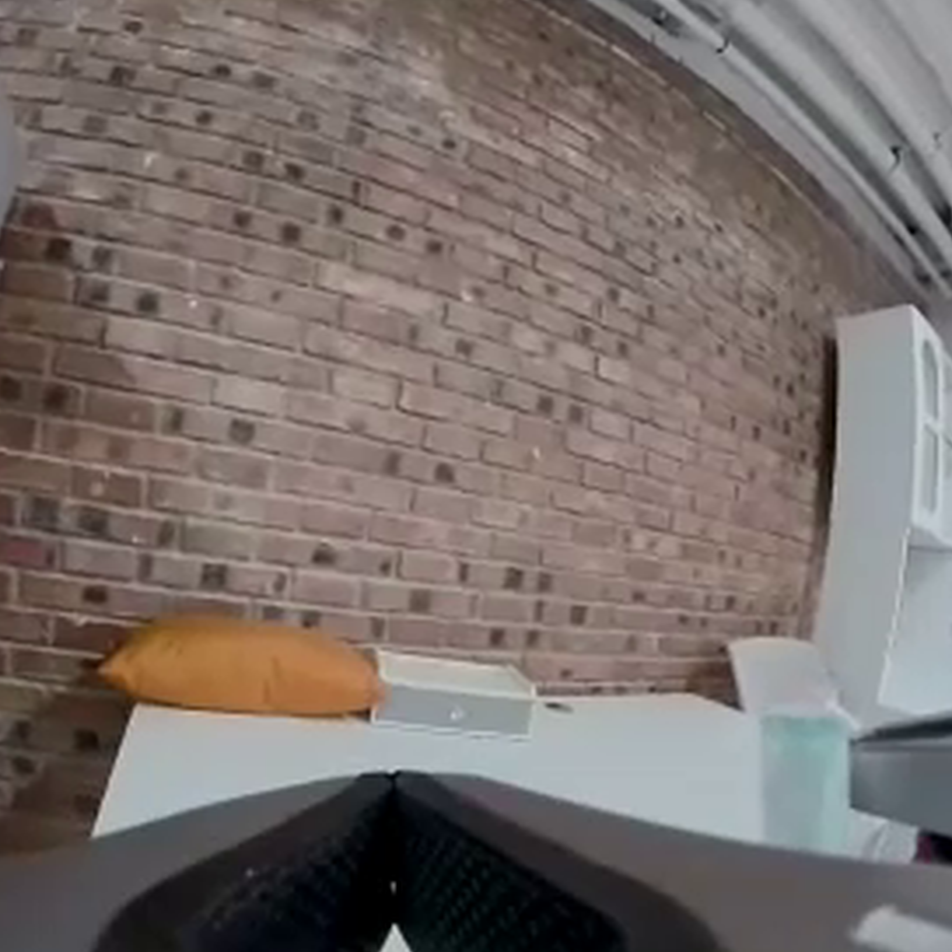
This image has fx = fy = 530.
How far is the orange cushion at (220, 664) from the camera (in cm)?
70.7
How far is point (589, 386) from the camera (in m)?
1.09
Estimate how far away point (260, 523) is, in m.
0.84
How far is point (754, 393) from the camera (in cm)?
132.7
